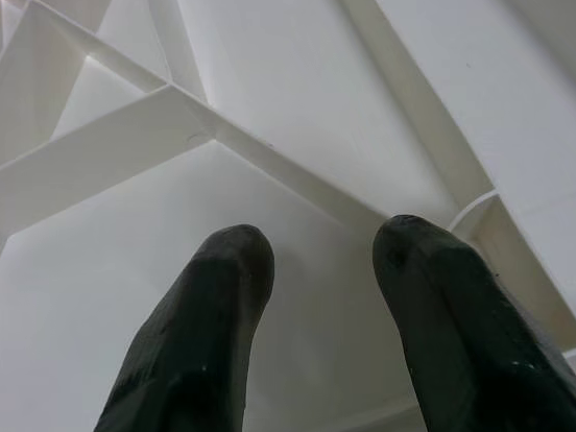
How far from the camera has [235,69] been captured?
6.44 inches

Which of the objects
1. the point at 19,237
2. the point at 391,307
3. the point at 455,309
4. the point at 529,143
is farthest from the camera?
the point at 19,237

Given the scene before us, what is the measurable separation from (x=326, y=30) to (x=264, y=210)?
0.077 m

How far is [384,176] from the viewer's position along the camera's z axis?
130 mm

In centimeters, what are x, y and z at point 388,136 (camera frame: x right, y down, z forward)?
(3.2, -2.6, 13.6)

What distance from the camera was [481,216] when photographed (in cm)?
11.2

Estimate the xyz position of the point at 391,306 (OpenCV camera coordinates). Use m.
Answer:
(0.022, 0.019, 0.090)

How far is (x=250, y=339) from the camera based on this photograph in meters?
0.082

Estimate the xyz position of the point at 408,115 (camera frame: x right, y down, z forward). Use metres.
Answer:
(0.039, -0.033, 0.136)

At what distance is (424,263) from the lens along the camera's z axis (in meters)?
0.074

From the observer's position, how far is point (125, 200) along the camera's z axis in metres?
0.155

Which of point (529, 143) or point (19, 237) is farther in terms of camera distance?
point (19, 237)

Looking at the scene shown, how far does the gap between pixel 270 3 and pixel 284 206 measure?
9.4cm

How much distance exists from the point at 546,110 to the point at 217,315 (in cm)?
11.7

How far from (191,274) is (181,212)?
2.96 inches

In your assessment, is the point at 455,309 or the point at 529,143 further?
the point at 529,143

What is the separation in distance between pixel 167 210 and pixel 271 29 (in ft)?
0.274

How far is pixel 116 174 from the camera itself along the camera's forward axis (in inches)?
6.23

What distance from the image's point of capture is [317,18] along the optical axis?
16.5 centimetres

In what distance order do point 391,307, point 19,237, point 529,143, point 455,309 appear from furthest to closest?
point 19,237 > point 529,143 > point 391,307 > point 455,309

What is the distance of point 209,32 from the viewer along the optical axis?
0.175 meters

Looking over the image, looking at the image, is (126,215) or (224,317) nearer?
(224,317)

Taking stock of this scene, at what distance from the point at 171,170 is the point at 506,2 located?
0.432 ft
